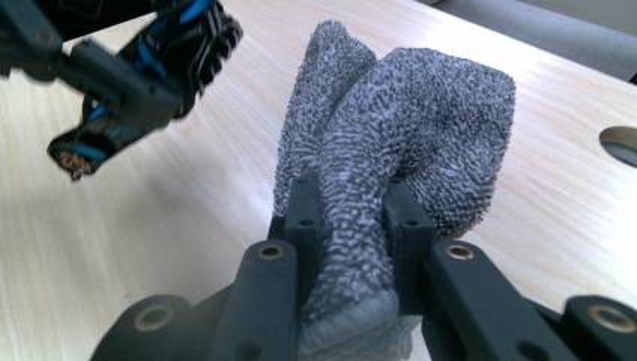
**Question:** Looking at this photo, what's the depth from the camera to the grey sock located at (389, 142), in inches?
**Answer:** The depth is 3.8 inches.

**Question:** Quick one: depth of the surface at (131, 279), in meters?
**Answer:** It's 0.214 meters away.

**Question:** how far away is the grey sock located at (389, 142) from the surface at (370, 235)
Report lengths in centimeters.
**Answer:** Approximately 3.1 centimeters.

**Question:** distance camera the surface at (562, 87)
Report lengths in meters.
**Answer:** Roughly 0.310 meters from the viewpoint.

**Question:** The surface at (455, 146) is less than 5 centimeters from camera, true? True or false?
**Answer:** False.

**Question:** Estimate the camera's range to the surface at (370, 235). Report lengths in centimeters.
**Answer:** The depth is 8.1 centimeters.

